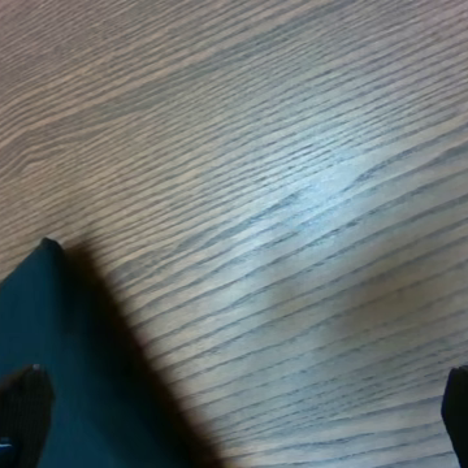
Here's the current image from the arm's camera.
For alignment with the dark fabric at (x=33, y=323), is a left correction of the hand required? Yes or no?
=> Yes
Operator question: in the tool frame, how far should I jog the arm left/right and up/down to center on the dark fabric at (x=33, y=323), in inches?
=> 4.3 to the left; 2.4 down
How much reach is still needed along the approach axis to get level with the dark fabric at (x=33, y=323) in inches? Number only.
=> 4.0
